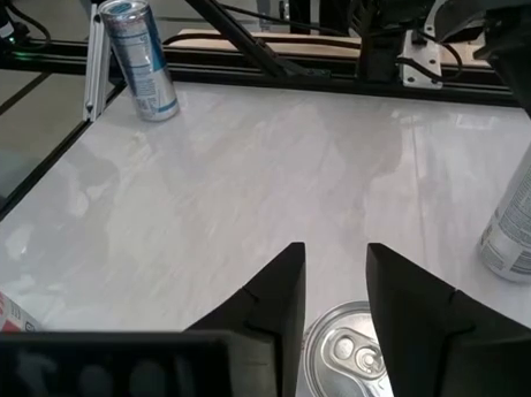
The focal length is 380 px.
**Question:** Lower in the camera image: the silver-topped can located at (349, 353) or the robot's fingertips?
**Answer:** the silver-topped can located at (349, 353)

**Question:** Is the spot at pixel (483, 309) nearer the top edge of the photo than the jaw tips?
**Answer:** no

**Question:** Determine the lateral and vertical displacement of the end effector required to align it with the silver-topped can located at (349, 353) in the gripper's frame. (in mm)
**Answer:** right: 9 mm, then down: 60 mm

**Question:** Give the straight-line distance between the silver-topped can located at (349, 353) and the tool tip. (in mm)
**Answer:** 66 mm

